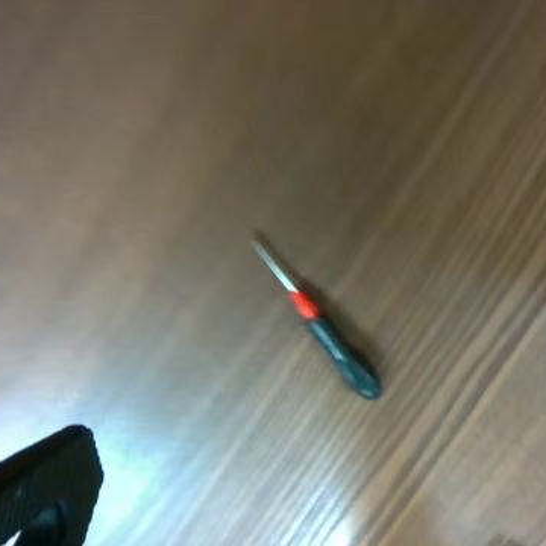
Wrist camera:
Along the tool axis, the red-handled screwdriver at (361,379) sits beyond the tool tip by 21.8 centimetres.
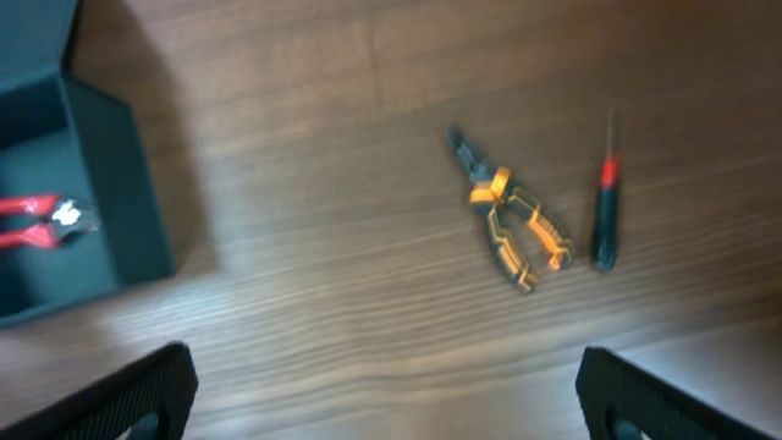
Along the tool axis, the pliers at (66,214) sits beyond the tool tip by 26.6 centimetres.
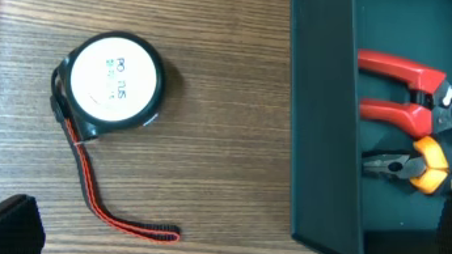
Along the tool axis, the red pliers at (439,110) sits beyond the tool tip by 18.1 centimetres.
